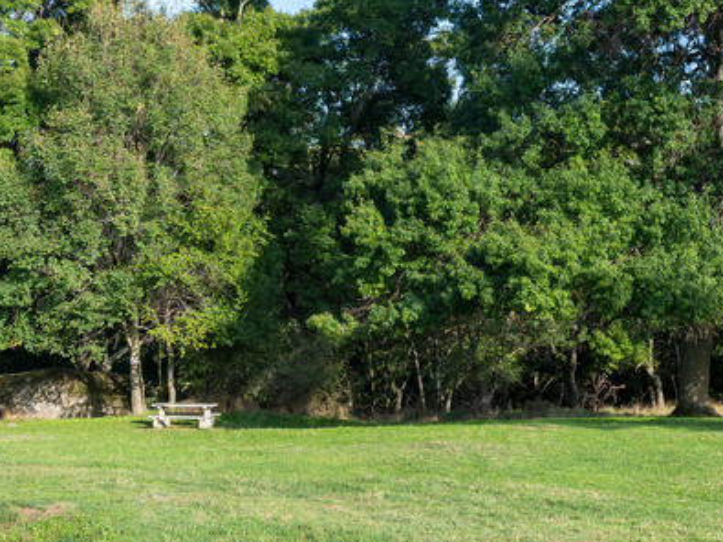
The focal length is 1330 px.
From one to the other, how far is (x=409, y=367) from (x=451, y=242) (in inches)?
405

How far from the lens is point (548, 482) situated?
62.2ft

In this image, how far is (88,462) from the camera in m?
21.7

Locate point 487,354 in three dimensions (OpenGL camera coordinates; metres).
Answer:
(3.55, -2.32, -37.78)

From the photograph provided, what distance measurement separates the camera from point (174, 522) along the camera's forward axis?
14704 millimetres

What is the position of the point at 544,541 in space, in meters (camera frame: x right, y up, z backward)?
(1.89, -2.78, -14.03)

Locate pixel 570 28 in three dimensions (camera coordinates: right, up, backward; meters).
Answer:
(5.09, 5.92, -32.12)

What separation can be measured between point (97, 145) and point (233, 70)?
5.89 m

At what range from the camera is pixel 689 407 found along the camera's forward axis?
34830 mm

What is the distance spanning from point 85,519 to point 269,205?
82.8 ft

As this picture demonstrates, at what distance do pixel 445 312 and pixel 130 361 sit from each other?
11.2m

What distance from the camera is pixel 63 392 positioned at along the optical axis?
129 feet

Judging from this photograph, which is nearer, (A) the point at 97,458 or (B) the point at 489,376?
(A) the point at 97,458

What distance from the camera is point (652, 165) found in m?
31.8

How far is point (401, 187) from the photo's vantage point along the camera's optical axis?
3113 centimetres

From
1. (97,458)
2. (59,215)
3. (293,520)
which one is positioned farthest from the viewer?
(59,215)

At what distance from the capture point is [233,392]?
3890cm

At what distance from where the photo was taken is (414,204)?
3101 centimetres

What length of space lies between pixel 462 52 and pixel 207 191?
7943 millimetres

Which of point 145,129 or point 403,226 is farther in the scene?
point 145,129

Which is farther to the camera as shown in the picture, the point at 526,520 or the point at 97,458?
the point at 97,458

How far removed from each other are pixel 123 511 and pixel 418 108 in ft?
84.8

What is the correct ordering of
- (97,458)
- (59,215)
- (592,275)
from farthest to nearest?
(59,215)
(592,275)
(97,458)
